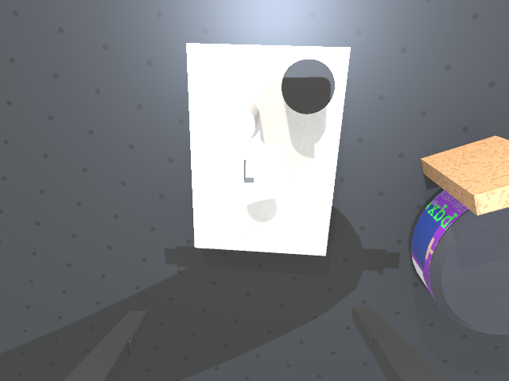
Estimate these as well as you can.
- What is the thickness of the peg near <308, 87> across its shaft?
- About 0.02 metres
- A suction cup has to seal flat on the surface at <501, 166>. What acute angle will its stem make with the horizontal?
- About 0 degrees
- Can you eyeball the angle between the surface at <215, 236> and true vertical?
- About 90 degrees
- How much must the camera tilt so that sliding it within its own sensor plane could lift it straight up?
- About 69 degrees
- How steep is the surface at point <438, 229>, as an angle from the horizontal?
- About 90 degrees
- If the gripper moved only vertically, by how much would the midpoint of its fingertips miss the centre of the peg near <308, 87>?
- About 0.09 metres
